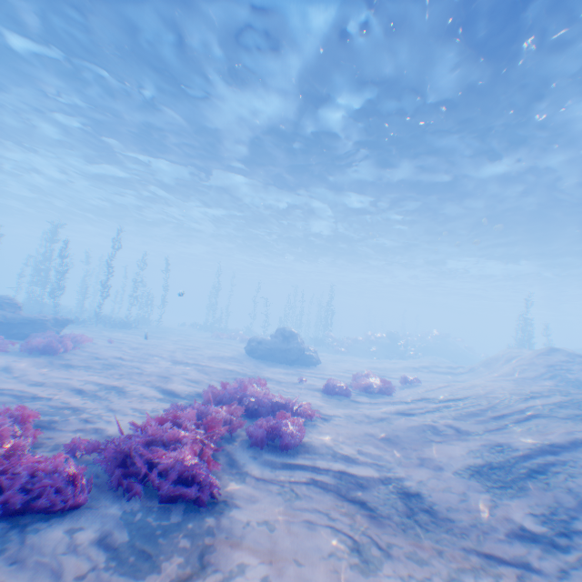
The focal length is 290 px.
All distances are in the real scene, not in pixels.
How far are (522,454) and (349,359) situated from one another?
19.9 m

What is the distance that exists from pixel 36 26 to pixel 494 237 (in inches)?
1270

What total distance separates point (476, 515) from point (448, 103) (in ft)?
47.3

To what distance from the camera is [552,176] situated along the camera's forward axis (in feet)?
53.2

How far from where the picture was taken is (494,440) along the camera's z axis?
6043 mm

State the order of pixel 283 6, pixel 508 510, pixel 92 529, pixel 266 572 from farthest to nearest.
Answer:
pixel 283 6, pixel 508 510, pixel 92 529, pixel 266 572

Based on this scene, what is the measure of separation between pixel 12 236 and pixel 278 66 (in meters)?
86.9

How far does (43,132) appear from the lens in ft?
64.4

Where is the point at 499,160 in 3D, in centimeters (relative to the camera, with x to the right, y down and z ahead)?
(1112, -695, 1550)

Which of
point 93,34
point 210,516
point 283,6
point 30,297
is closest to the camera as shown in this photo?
point 210,516

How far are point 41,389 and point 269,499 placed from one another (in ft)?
21.9

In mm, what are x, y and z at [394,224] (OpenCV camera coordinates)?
(9333, -6044, 26312)

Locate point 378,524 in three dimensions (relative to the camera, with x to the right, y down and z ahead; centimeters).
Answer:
(121, 323, 403)

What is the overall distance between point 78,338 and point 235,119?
13.5 meters

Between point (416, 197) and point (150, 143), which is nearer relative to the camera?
point (150, 143)

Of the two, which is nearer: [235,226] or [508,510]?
[508,510]

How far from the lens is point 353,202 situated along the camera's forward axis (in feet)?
75.9

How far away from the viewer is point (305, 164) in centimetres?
1869

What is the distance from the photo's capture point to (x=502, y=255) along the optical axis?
30422 mm

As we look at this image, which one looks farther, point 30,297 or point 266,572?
point 30,297

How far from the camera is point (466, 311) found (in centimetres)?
7956

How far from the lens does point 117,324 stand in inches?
942

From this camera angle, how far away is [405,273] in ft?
148
